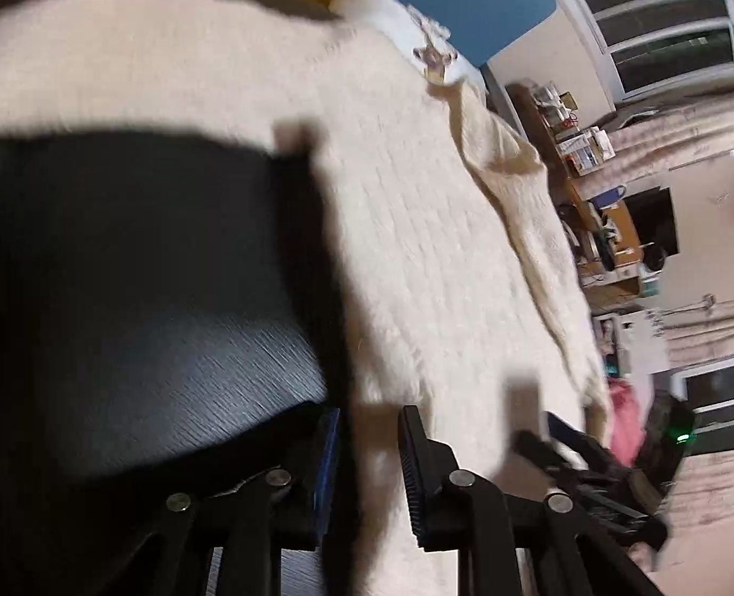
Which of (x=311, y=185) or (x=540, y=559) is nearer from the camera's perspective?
(x=540, y=559)

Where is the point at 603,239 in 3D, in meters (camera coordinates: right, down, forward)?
(1.299, -0.355, 1.449)

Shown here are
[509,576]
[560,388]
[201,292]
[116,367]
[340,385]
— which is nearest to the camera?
[509,576]

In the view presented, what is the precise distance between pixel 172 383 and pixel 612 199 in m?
2.27

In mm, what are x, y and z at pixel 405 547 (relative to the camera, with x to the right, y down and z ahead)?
(17, 113, 118)

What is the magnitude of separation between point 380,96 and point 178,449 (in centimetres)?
25.2

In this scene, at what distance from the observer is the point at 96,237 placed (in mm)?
84

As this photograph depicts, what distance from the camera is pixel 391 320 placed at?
0.498 ft

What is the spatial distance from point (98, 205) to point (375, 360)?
13.0 cm

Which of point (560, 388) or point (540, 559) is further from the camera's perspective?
point (560, 388)

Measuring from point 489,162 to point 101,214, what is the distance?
12.64 inches

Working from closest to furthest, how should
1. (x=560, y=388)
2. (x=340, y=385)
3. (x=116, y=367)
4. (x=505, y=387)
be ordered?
(x=116, y=367) → (x=340, y=385) → (x=505, y=387) → (x=560, y=388)

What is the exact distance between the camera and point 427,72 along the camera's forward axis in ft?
1.90

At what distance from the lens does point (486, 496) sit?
6.5 cm

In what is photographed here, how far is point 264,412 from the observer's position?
11.0 cm

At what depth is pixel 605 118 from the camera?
1168mm

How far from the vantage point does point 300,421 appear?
118 millimetres

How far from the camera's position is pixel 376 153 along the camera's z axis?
0.19 meters

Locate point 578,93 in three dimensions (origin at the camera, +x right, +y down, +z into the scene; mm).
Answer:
(949, -964, 1052)

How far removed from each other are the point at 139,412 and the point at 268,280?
0.07m

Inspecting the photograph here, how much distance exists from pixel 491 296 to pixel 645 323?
118.57 inches

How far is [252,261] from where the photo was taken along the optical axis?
12.5 cm

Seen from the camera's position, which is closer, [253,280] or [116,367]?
[116,367]
